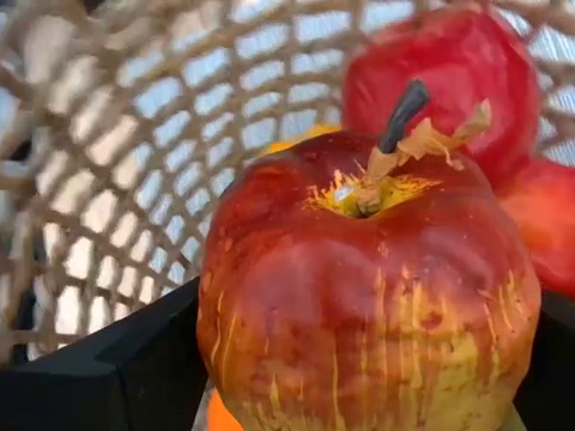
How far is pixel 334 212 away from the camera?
0.076 meters

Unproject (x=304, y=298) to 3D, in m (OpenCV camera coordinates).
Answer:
(0.003, 0.014, 0.064)

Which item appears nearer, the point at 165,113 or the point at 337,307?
the point at 337,307

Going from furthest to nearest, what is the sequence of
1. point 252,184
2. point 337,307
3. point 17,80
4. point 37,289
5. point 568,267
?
point 37,289 > point 568,267 > point 17,80 > point 252,184 > point 337,307

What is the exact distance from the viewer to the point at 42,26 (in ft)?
0.352

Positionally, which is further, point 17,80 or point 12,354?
point 12,354

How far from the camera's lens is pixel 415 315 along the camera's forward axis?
0.060 metres

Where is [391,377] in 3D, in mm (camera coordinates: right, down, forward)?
(17, 26, 61)

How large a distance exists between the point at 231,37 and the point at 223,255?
12.5 cm

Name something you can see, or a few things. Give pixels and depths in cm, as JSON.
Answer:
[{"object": "red-and-yellow apple", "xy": [369, 298], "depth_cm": 6.2}]

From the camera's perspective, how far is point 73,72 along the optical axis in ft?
0.428

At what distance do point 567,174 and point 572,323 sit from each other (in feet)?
0.371

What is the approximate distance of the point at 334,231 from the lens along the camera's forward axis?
6.8cm

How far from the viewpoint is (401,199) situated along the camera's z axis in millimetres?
78

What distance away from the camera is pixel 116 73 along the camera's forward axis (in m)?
0.148

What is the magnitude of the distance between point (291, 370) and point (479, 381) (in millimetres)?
32

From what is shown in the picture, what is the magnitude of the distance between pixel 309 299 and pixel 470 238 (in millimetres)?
30

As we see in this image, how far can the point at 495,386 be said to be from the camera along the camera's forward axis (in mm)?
66
